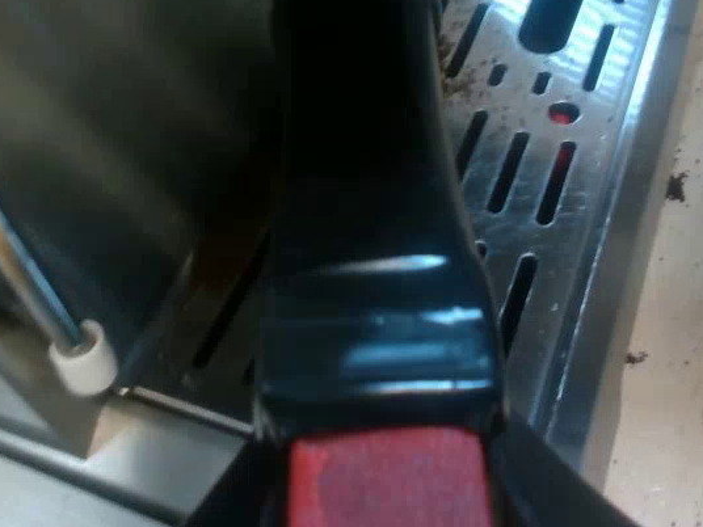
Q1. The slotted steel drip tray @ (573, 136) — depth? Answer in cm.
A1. Estimated at 26.6 centimetres.

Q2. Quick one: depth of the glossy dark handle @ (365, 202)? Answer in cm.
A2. Depth: 9.4 centimetres.

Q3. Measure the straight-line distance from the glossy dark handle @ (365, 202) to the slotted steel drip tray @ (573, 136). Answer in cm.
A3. Approximately 19.0 centimetres.

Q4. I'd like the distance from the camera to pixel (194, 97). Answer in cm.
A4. It's about 22.4 centimetres away.

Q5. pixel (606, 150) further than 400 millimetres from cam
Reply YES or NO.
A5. NO

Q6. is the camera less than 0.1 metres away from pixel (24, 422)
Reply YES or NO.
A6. NO

